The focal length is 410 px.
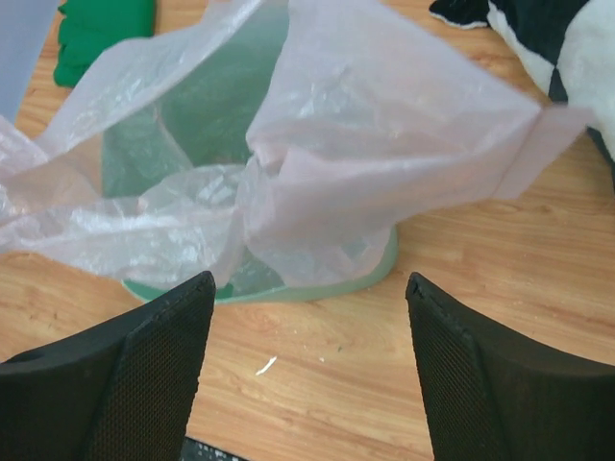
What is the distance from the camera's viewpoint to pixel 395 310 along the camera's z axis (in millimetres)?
486

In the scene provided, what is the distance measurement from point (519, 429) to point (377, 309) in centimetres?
43.8

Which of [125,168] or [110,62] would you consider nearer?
[110,62]

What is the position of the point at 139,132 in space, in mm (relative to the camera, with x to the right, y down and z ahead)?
(-135, -80, 340)

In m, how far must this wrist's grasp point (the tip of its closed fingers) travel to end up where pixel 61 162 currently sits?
0.189

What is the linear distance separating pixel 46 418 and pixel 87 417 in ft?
0.037

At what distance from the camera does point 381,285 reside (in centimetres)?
49.7

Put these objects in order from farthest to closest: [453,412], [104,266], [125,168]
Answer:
[125,168]
[104,266]
[453,412]

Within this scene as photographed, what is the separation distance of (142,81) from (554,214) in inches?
17.38

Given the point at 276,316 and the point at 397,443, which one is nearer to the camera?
the point at 397,443

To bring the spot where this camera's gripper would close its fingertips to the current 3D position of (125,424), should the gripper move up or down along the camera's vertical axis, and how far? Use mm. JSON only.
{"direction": "down", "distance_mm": 21}

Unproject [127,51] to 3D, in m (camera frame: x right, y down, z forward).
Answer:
(-0.117, -0.117, 0.271)

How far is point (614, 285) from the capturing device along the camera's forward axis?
427 mm

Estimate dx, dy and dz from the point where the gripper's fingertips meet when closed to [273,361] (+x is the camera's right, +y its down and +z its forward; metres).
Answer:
(-0.042, 0.144, 0.365)

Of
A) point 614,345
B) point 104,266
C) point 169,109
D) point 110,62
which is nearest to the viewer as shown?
point 104,266

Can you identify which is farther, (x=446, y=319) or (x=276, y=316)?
(x=276, y=316)

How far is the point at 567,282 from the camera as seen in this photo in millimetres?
441

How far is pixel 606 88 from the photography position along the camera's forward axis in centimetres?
34.8

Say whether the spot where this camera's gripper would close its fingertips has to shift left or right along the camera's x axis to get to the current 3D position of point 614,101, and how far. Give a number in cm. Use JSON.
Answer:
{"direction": "right", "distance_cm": 26.4}

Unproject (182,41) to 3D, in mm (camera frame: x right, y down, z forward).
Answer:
(-73, -110, 242)

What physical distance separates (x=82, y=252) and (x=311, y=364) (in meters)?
0.338

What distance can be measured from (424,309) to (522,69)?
501 mm

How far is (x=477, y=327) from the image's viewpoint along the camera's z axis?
0.306 ft

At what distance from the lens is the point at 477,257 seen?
47.2 cm

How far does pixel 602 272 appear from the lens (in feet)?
1.420

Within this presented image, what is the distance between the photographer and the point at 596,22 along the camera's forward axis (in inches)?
13.45

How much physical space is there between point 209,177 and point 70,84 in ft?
1.844
